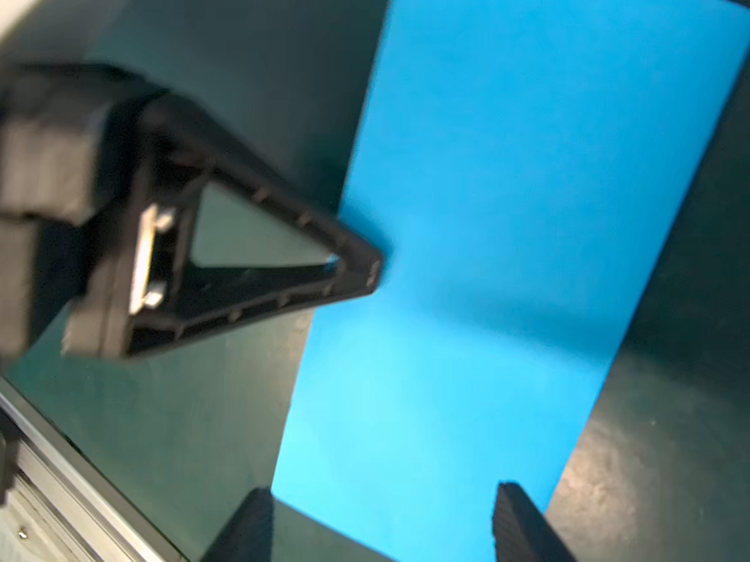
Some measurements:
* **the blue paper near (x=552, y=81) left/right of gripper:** right
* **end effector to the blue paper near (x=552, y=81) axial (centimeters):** 8
